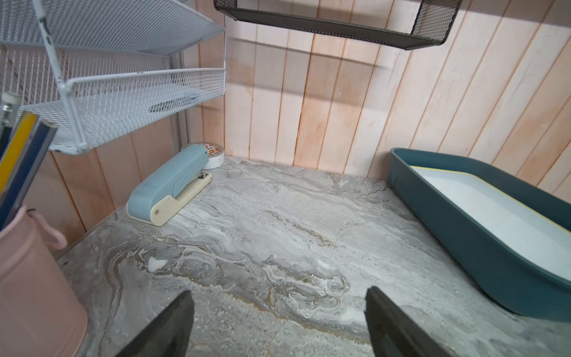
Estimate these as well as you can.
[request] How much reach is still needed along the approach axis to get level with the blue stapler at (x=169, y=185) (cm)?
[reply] Approximately 19.0 centimeters.
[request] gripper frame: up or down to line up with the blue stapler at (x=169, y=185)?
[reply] Down.
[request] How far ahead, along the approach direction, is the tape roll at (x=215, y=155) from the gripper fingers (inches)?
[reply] Approximately 13.9 inches.
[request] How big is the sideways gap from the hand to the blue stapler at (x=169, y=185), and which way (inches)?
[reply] 6.2 inches left.
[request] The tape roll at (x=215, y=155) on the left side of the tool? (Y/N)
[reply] Y.
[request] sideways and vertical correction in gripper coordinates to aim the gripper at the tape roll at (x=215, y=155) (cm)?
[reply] 14.3 centimeters left and 6.0 centimeters down.
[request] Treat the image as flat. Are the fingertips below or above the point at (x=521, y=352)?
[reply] Above.
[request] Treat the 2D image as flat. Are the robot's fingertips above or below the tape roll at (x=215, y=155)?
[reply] Below.
